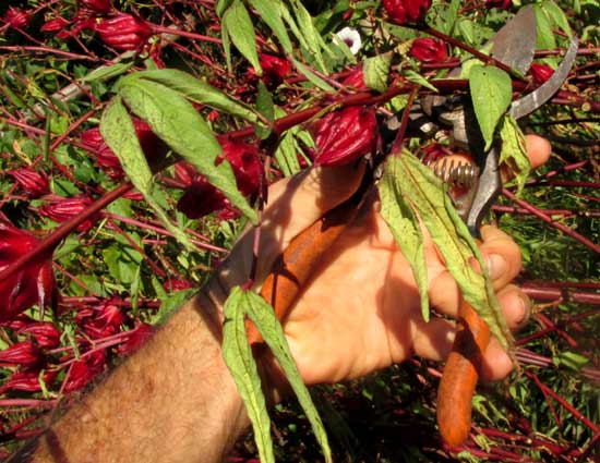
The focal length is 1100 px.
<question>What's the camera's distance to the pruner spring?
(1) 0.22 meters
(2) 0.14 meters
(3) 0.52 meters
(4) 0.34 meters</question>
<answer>3</answer>
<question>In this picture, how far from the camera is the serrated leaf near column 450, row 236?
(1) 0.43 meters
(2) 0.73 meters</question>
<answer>1</answer>
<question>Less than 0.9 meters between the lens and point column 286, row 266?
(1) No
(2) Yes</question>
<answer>2</answer>
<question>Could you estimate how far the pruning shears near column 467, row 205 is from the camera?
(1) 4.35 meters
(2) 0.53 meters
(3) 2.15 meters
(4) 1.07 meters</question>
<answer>2</answer>
